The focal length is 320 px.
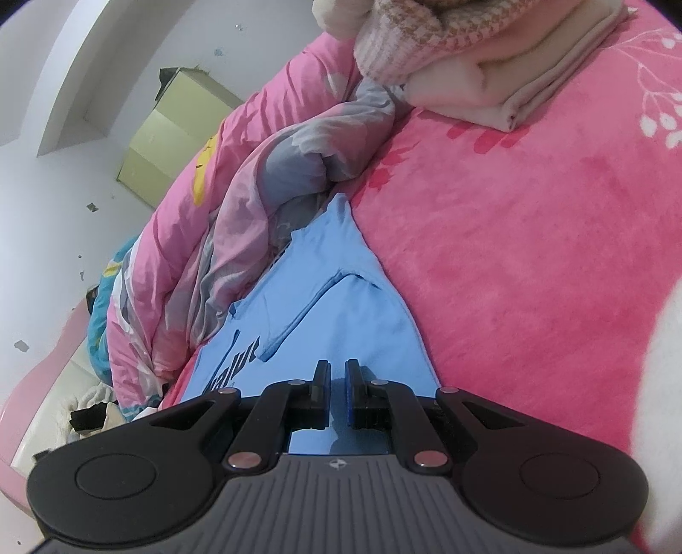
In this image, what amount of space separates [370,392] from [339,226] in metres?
0.276

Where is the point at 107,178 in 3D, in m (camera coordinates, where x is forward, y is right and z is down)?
(1.947, -1.862, -0.913)

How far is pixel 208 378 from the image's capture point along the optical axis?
428 mm

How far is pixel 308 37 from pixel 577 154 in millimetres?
2454

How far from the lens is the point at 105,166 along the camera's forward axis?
1.981 m

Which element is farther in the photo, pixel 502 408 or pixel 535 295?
pixel 535 295

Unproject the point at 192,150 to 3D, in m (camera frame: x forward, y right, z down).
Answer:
(1.922, -1.038, -0.999)

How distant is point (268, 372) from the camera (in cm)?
25.8

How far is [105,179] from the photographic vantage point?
1.921 meters

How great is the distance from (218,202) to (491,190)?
511mm

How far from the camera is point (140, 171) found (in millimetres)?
1963

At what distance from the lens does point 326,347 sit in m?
0.204

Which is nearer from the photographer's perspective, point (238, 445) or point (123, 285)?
point (238, 445)

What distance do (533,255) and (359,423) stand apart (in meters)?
0.098

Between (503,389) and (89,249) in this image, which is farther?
(89,249)

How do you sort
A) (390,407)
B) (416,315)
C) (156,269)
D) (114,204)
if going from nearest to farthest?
1. (390,407)
2. (416,315)
3. (156,269)
4. (114,204)

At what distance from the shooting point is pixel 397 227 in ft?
0.830

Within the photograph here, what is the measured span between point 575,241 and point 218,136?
62.0cm

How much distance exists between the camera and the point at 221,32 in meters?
1.743

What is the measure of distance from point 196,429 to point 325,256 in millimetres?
273

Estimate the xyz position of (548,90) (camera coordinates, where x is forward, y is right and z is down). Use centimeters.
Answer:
(17.5, 16.8, -16.1)

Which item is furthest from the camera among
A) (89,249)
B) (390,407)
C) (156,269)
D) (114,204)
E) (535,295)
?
(114,204)

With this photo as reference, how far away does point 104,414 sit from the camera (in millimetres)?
701
